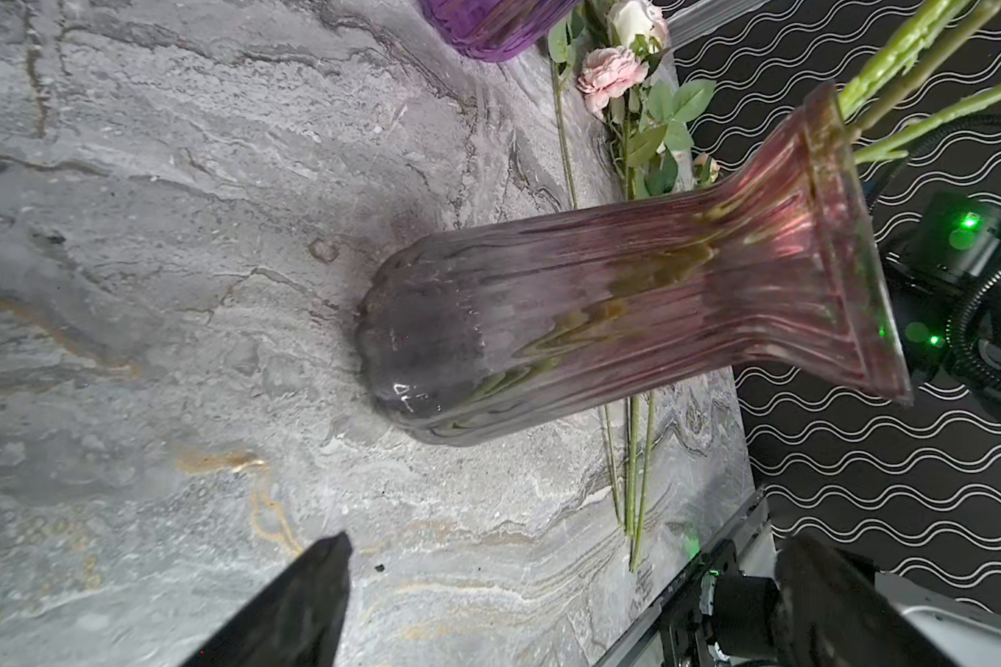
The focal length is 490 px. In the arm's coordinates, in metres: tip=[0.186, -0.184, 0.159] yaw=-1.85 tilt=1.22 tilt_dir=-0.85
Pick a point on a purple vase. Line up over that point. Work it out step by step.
Purple vase: at (524, 321)
Spot straight below the gripper: (214, 546)
Error right in the image ≈ 0.048 m
Error up in the image ≈ 0.074 m
Image right, in the arm's axes = (cos(yaw), sin(yaw)) = (cos(-1.85), sin(-1.85)) = (-0.276, -0.961)
Image up, in the arm's axes = (-sin(yaw), cos(yaw)) = (0.961, -0.276)
Move = error right * image right + error up * image up = 0.048 * (-0.276, -0.961) + 0.074 * (0.961, -0.276) = (0.058, -0.067) m
Goal = tip + move = (0.186, -0.184) + (0.058, -0.067) = (0.244, -0.251) m
Length of the move = sqrt(0.058^2 + (-0.067)^2) = 0.089 m
Lined up already (within 0.02 m)? 0.089 >= 0.02, so no
